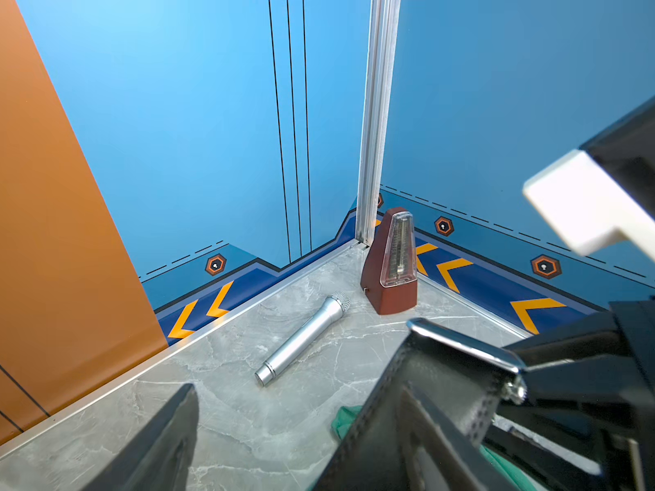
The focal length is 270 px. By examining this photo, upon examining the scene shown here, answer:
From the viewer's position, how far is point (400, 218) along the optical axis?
0.530 metres

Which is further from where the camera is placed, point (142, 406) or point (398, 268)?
point (398, 268)

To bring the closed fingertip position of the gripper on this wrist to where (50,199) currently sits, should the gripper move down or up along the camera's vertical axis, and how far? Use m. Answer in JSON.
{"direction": "up", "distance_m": 0.106}

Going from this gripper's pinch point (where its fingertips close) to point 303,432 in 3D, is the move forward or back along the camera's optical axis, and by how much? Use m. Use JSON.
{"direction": "forward", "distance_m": 0.321}

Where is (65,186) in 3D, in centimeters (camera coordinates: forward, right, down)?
(33.3, -35.2, -7.4)

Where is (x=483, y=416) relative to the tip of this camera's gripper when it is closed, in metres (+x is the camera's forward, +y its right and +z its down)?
(0.007, 0.064, 0.007)

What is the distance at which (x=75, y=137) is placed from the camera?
32.4 centimetres

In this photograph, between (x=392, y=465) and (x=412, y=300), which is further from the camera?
(x=412, y=300)

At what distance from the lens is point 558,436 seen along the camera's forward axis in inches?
5.79

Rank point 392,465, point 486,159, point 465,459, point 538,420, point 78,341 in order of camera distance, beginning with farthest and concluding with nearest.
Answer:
point 486,159 > point 78,341 > point 538,420 > point 392,465 > point 465,459

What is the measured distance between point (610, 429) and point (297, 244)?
0.624 m

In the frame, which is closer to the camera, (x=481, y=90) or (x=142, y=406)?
(x=142, y=406)

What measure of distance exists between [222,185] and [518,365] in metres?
0.494

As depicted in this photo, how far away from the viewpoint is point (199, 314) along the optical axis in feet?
1.868

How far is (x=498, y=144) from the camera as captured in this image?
0.553 meters

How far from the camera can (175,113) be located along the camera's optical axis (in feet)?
1.304

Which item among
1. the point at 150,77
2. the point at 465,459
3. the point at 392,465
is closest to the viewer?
the point at 465,459

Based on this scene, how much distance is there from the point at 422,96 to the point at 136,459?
2.303 ft

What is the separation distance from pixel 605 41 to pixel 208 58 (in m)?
0.567

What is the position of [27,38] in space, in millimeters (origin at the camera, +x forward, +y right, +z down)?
(263, -328, -212)

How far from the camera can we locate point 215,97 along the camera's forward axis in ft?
1.414

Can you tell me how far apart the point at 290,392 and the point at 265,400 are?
0.043m

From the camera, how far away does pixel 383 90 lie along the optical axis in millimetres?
655

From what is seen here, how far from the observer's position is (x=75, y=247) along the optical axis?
366 millimetres

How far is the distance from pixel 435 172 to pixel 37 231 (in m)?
0.727

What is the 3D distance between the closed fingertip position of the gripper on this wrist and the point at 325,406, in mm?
403

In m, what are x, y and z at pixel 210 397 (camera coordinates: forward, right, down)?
(0.447, -0.199, 0.239)
